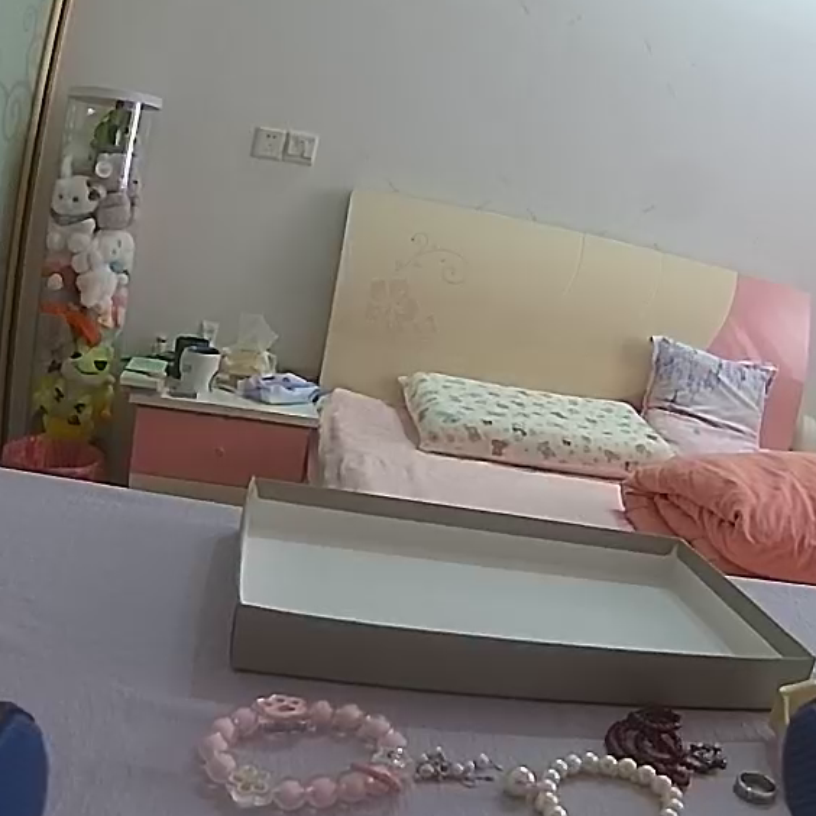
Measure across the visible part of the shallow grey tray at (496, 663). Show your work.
Physical span ≈ 34.0 cm
Edges: (237, 573), (782, 630)
Span in pixels = sqrt((782 - 237)^2 + (630 - 573)^2) = 548 px
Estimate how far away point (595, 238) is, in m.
2.447
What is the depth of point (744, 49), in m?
2.422
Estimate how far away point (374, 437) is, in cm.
206.4
